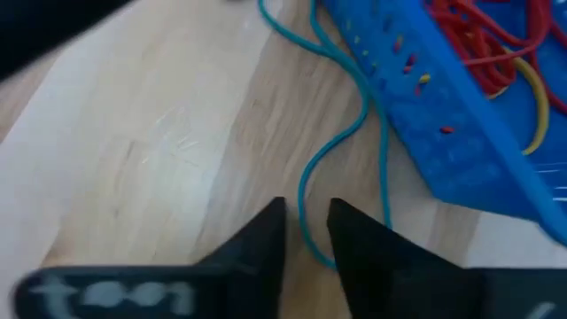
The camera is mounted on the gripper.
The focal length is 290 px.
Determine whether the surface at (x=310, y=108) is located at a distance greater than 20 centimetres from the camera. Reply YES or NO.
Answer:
NO
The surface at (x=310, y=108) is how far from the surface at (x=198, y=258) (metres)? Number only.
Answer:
0.066
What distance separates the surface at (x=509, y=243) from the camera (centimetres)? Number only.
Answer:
9.6
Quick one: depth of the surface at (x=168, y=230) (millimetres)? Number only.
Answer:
98
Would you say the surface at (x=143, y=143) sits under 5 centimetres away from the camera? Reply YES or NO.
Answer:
NO
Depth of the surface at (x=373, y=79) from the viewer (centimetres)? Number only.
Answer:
10.2
